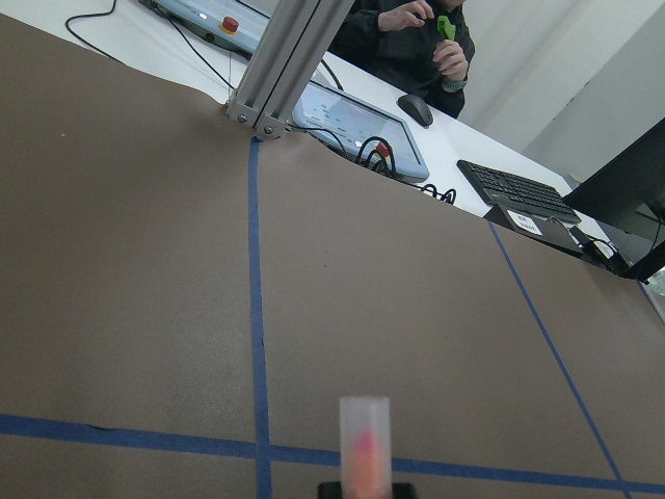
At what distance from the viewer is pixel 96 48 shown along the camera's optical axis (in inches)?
27.57

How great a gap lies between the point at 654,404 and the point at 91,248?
0.695 m

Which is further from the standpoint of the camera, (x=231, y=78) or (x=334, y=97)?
(x=334, y=97)

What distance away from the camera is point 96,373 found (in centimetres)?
28.6

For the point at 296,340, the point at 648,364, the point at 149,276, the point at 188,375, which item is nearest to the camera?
the point at 188,375

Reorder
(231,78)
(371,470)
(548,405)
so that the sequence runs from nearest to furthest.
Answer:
(371,470)
(548,405)
(231,78)

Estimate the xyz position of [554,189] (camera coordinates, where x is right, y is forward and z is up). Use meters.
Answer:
(0.646, 1.404, 0.180)

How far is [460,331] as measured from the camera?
51.4cm

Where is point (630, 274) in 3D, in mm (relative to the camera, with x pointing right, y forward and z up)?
(637, 1030, -50)

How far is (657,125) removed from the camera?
2.723ft

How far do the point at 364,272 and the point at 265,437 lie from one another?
0.713ft

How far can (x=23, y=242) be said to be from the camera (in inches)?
12.48

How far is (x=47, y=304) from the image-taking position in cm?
29.8

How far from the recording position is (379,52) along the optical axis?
141.5 cm

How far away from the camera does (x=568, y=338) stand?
0.631 metres

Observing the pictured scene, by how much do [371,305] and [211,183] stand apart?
19.2 cm

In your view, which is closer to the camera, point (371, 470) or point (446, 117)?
point (371, 470)

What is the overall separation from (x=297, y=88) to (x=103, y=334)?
1.123ft

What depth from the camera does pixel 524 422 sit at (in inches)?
18.40

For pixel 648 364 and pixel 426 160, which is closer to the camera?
pixel 648 364

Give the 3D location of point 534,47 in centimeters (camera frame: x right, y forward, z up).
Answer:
(96.1, 229.1, 97.2)

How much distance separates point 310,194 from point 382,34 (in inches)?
41.45

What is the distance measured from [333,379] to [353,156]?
0.552 meters
